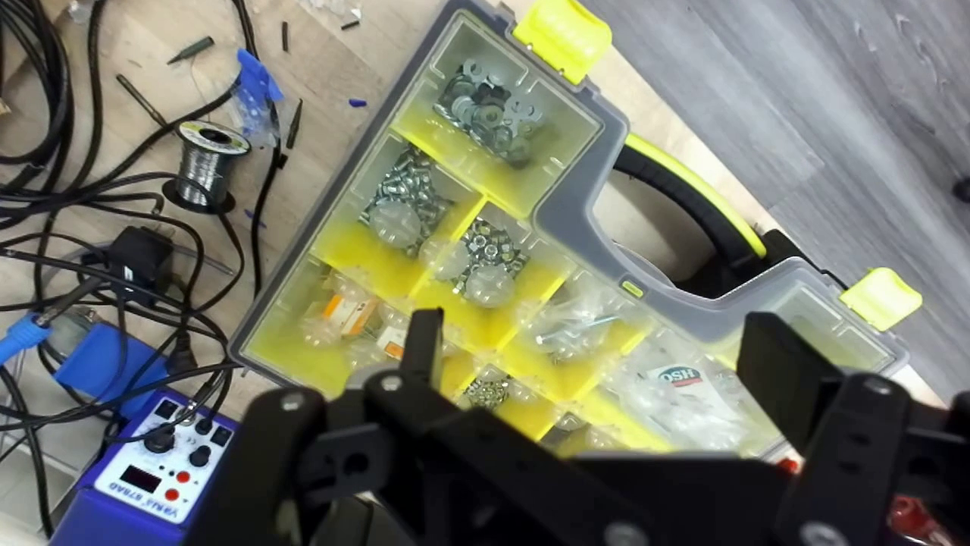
(1) Please work out how wide the yellow latch at pixel (880, 298) is.
Solution: 4.3 centimetres
(2) Quick one: depth of the solder spool?
Solution: 42.7 centimetres
(3) Work out how far the solder spool at pixel (214, 145) is from the yellow latch at pixel (880, 298).
Solution: 50.0 centimetres
